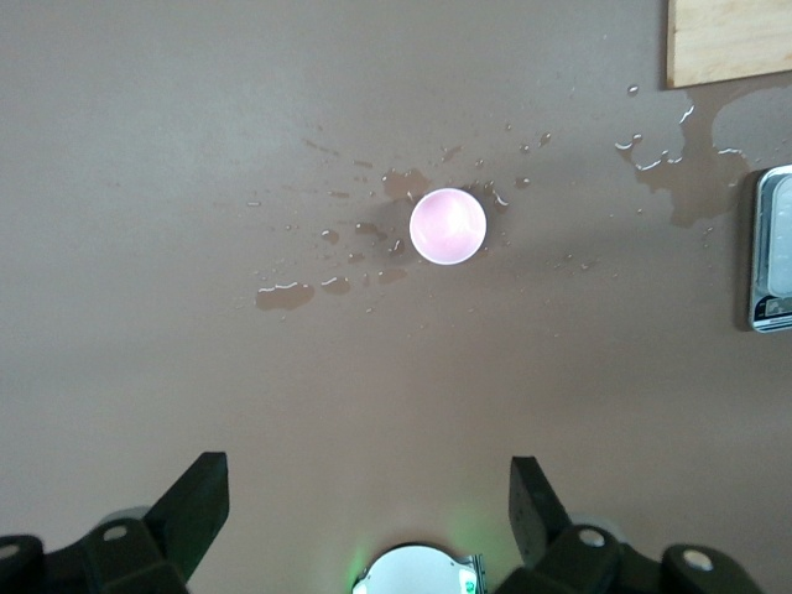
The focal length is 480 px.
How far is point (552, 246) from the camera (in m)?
0.580
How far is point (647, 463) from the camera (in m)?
0.681
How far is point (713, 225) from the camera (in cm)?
57.6
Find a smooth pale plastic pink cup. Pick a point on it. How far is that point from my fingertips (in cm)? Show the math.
Where the fingertips would meet: pixel (369, 483), depth ≈ 16.4 cm
Smooth pale plastic pink cup: pixel (447, 222), depth ≈ 53.8 cm
Ahead = object depth − fingertip depth = 53.8 − 16.4 = 37.4 cm
Right of the fingertips ≈ 6.3 cm
Down from the fingertips ≈ -15.2 cm
Total distance = √(ahead² + right² + down²) = √(37.4² + 6.3² + (-15.2)²) = 40.9 cm
